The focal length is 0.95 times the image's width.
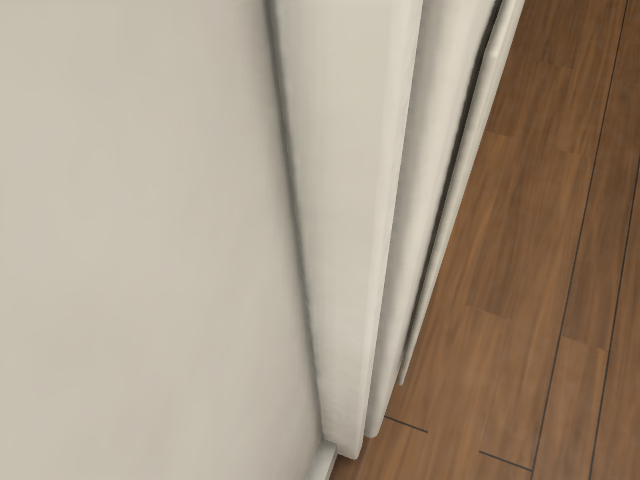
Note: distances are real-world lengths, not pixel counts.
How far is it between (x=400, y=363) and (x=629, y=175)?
101.3 cm

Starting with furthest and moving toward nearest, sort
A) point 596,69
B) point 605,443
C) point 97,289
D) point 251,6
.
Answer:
1. point 596,69
2. point 605,443
3. point 251,6
4. point 97,289

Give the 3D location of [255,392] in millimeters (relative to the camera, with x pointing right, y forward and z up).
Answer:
(-70, 664, -165)

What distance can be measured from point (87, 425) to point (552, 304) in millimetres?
1579

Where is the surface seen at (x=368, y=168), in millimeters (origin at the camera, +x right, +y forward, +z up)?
(38, 478, 56)

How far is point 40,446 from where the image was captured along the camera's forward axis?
0.286 meters

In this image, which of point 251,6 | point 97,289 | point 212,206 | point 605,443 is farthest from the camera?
point 605,443

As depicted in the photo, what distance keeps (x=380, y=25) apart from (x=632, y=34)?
2242 mm

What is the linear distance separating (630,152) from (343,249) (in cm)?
168.2

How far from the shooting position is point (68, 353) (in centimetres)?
28.5

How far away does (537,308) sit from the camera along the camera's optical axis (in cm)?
169.6

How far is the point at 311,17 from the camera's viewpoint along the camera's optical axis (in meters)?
0.371

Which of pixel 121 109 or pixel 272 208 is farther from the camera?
pixel 272 208

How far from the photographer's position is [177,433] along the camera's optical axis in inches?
18.23

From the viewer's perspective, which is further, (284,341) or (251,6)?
(284,341)

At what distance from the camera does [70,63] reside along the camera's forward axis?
22.7 centimetres

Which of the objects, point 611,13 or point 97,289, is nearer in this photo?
point 97,289

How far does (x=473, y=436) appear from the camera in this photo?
60.27 inches

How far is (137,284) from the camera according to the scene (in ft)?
1.081

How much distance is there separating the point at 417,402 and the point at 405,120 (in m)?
1.233

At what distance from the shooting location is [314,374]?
1031 millimetres

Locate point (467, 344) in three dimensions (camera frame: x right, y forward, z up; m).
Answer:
(0.397, 1.651, -0.281)

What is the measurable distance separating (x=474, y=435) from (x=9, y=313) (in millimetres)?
1465
